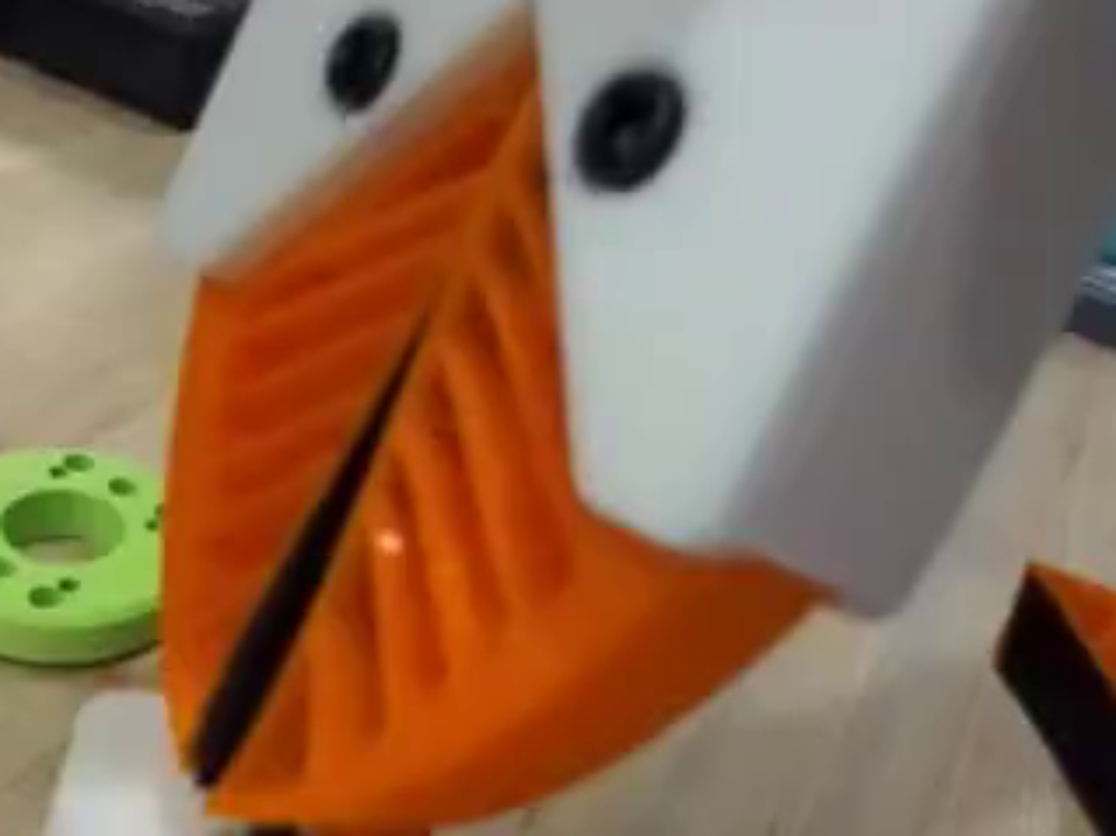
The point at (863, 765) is 0.0 cm above the tabletop.
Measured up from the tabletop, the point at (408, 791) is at 20.1 cm.
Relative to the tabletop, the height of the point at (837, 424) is 23.8 cm.
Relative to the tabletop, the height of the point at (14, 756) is 0.0 cm.
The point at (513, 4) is 25.0 cm above the tabletop.
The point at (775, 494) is 23.4 cm above the tabletop.
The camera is 27.6 cm above the tabletop.
